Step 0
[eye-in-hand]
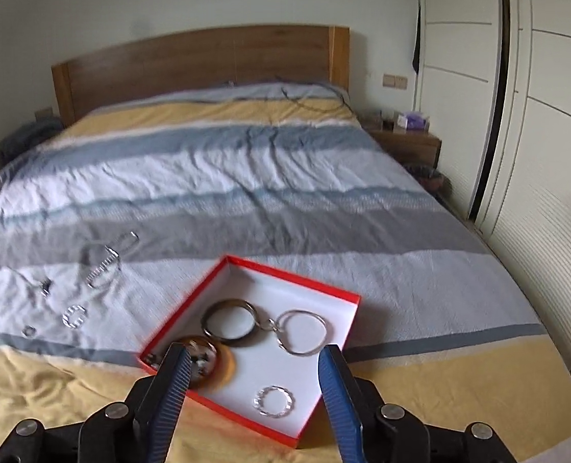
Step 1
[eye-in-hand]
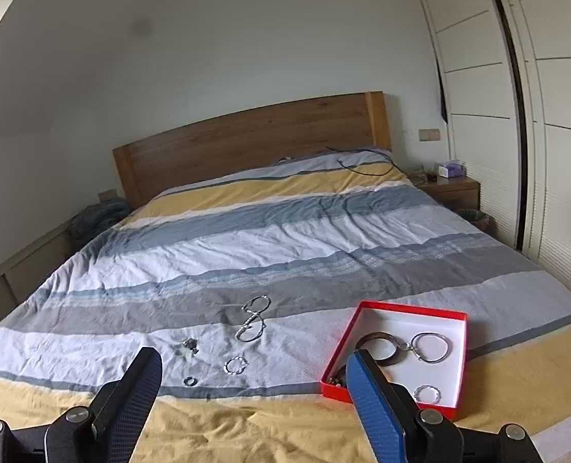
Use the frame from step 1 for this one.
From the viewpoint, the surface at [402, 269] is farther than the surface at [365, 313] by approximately 5.7 in.
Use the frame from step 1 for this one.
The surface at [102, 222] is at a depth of 75.0 in.
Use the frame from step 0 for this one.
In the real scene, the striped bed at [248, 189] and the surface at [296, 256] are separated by 11.3 in, point to point.
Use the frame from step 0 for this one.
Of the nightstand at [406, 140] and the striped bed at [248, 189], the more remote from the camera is the nightstand.
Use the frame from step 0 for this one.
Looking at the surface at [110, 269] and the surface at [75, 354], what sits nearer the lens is the surface at [75, 354].
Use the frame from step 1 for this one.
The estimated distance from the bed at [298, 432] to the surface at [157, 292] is 24.1 in.
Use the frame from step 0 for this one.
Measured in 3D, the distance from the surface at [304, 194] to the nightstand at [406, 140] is 47.2 in.
